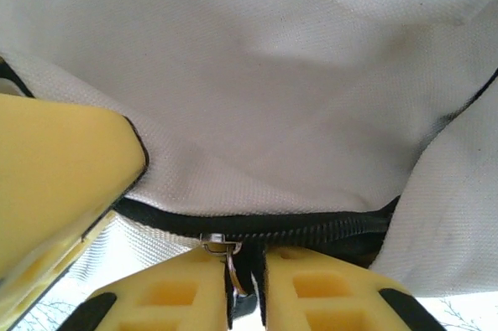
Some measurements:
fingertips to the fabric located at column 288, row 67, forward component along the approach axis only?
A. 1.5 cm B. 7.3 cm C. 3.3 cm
B.

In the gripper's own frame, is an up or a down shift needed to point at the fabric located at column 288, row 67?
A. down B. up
B.

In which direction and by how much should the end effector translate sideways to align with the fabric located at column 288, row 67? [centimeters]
right 2.0 cm

